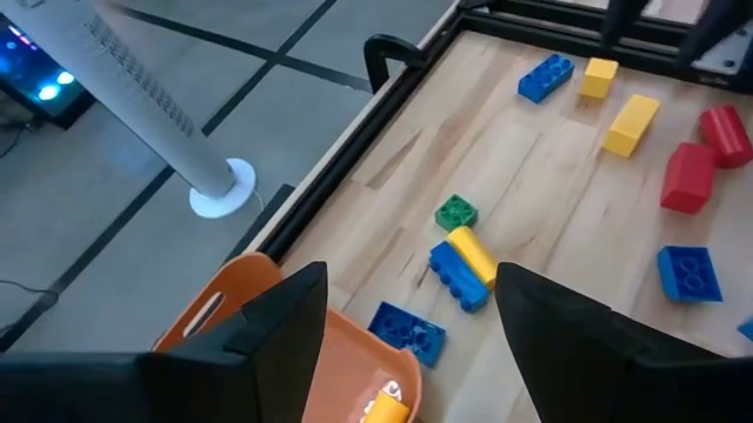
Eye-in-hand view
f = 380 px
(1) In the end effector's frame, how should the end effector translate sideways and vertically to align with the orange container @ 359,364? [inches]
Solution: 1.2 inches left; 7.6 inches down
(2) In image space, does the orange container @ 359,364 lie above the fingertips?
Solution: nope
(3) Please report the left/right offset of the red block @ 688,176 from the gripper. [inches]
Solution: 10.9 inches right
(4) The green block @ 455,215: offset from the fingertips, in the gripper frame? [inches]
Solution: 2.6 inches right; 3.0 inches down; 10.5 inches forward
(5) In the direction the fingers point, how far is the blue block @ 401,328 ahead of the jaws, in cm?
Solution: 18.9 centimeters
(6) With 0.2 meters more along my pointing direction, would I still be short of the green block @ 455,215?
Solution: yep
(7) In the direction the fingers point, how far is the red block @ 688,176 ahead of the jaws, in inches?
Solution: 9.7 inches
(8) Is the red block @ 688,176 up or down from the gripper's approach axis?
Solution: down
